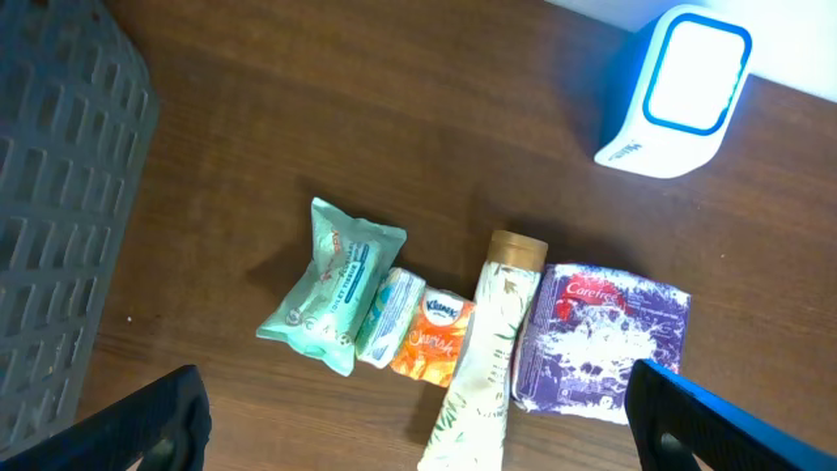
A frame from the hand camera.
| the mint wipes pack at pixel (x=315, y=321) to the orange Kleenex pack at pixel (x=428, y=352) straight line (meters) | 0.09 |
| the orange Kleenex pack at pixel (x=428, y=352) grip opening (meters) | 0.04 |
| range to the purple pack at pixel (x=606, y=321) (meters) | 0.33 |
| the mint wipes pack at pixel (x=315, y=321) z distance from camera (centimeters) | 32 |
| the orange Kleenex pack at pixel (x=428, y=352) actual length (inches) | 3 |
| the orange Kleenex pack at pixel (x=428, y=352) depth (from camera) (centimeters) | 35 |
